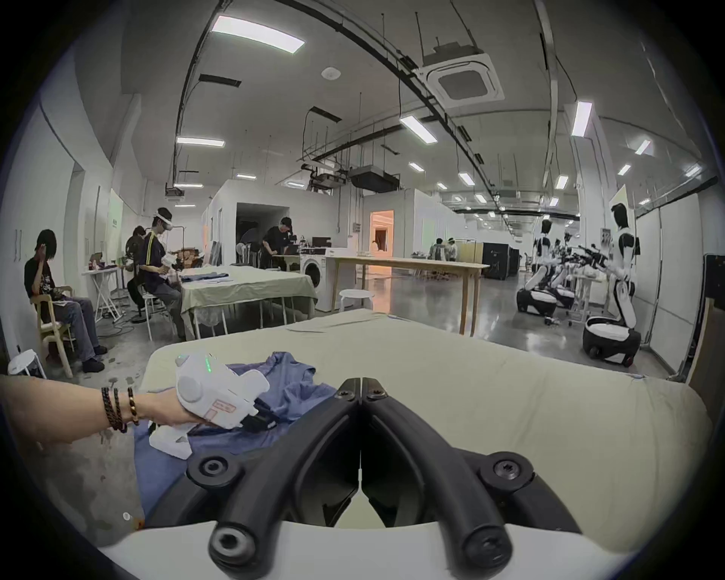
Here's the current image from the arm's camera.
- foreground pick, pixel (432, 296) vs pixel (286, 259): pixel (286, 259)
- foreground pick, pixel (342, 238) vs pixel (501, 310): pixel (501, 310)
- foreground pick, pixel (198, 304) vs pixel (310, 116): pixel (198, 304)
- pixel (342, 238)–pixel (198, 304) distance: 23.2 feet
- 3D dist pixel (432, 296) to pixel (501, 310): 4.9 feet
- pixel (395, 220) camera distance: 23.5 feet
